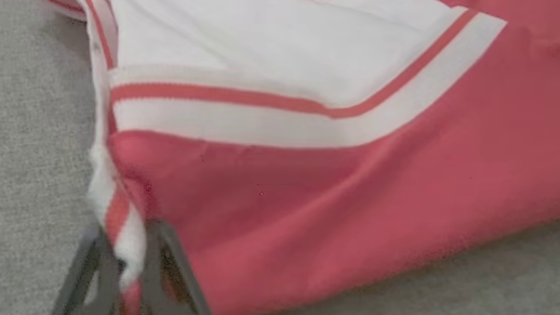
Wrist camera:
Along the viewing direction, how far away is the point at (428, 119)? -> Depth: 16.8 cm.
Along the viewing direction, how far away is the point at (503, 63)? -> Depth: 20.1 cm.
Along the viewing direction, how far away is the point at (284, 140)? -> Depth: 13.5 cm.
